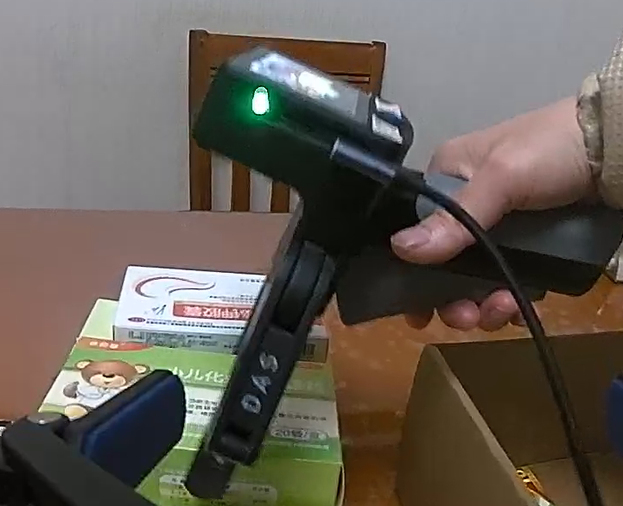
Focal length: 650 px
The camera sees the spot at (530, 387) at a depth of 30.4 centimetres.
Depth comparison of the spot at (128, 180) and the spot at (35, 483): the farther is the spot at (128, 180).
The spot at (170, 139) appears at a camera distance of 121.8 centimetres.
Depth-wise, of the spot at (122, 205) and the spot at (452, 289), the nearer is the spot at (452, 289).
